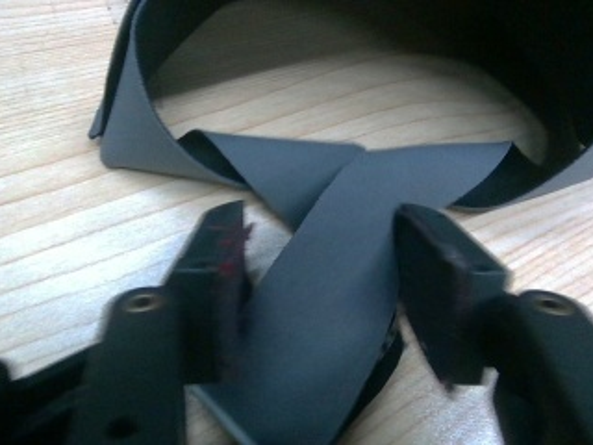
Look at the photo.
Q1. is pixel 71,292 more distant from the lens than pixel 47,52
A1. nope

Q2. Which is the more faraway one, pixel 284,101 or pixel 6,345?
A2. pixel 284,101

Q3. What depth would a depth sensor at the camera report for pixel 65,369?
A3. 2.5in or so.

